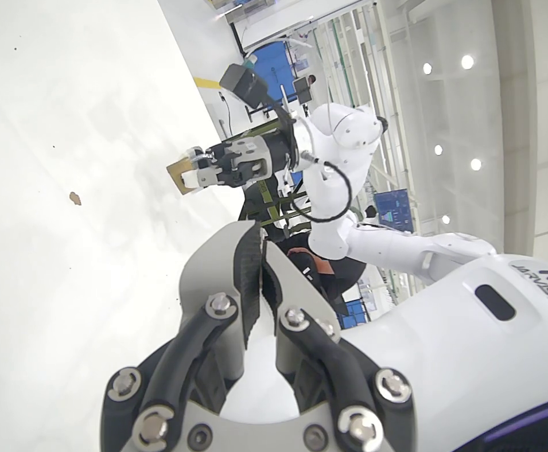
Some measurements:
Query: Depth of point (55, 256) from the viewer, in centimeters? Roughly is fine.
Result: 22 cm.
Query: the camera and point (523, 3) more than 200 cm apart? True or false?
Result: True.
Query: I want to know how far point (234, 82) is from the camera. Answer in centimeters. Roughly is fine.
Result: 31 cm.
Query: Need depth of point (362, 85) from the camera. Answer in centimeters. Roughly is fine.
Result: 538 cm.
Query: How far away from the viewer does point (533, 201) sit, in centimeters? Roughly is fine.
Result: 337 cm.
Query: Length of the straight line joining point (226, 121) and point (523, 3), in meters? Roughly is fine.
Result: 3.35 m.
